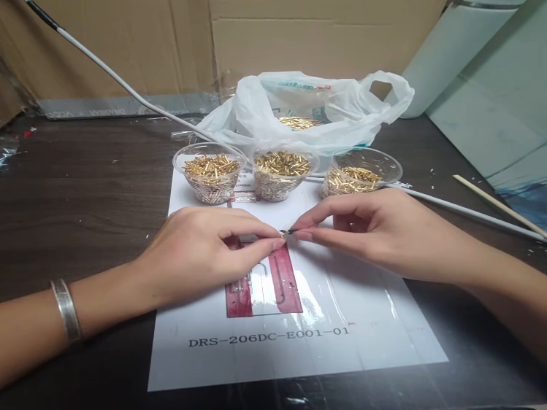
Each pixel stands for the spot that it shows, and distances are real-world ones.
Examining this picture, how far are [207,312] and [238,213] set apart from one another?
4.14 inches

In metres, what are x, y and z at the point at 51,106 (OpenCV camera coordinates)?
(-0.305, -0.182, 0.285)

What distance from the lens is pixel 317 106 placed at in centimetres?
38.3

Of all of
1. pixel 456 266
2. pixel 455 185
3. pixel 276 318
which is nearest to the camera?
pixel 456 266

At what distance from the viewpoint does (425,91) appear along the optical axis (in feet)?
1.280

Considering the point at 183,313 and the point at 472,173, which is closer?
the point at 183,313

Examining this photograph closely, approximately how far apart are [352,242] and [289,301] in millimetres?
84

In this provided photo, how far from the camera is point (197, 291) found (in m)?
0.139

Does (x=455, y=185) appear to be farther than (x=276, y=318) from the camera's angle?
Yes

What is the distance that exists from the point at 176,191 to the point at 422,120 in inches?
17.13

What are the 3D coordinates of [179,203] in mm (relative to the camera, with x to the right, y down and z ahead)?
(-101, -2, 235)

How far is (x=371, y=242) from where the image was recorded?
0.159 metres

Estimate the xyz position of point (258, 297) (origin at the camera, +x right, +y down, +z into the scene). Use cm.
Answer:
(-1.3, 10.0, 18.3)

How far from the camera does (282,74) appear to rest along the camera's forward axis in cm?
32.2

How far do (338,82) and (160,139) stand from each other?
0.850ft

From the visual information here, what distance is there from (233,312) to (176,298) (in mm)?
57

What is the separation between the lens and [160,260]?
0.448ft

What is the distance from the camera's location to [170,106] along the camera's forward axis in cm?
33.2

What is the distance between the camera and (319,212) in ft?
0.616

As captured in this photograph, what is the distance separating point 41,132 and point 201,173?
10.82 inches

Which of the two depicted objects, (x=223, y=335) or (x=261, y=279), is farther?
(x=261, y=279)

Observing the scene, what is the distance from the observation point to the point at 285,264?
0.680ft

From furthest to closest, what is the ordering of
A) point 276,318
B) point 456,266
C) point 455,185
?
1. point 455,185
2. point 276,318
3. point 456,266
